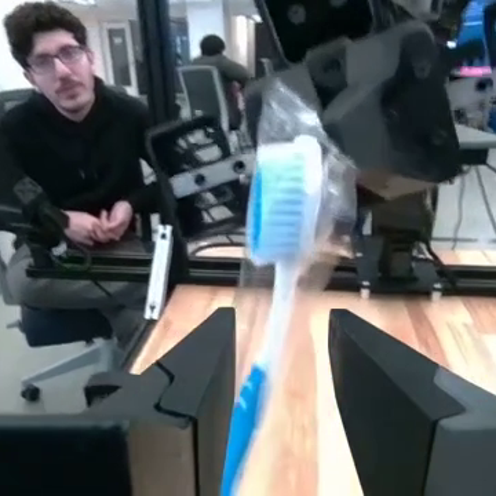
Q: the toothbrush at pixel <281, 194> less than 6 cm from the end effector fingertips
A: Yes.
